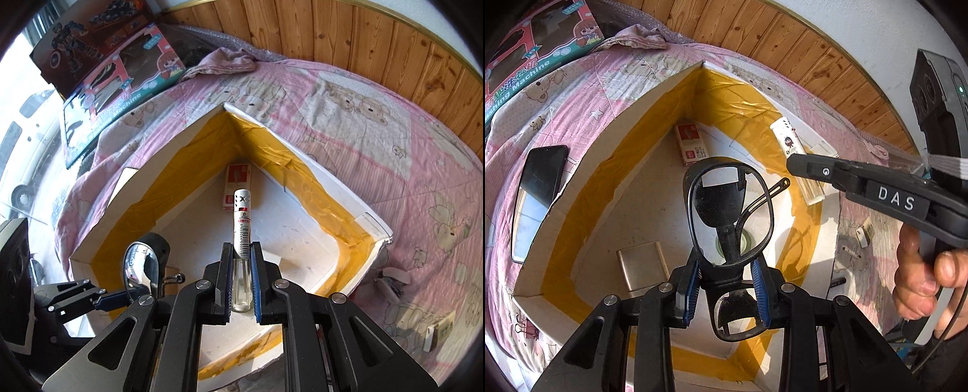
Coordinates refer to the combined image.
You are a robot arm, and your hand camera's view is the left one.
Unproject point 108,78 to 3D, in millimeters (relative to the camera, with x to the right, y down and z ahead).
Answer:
(-413, -386, 385)

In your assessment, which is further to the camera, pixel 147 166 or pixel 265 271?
pixel 147 166

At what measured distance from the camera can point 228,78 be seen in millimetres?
410

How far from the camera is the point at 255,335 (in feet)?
0.661

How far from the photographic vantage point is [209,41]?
1.376ft

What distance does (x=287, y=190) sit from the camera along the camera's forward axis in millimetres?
258

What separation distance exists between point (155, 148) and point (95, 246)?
24.6 cm

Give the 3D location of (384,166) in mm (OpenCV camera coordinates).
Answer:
(250, -58, 245)

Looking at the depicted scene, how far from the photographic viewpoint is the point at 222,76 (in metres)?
0.416

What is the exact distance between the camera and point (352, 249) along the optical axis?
7.02 inches

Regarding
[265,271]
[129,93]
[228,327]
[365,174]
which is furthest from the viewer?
[129,93]

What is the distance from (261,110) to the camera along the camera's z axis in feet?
1.121

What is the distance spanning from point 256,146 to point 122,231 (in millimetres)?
219

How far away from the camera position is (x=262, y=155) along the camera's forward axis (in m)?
0.226

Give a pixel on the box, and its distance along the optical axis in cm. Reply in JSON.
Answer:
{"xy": [187, 133], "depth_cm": 20.0}

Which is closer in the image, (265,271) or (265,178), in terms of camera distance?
(265,271)

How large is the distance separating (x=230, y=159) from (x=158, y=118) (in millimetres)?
270

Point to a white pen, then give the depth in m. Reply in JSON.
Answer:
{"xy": [242, 223], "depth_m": 0.119}

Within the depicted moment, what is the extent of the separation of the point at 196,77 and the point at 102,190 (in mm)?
377
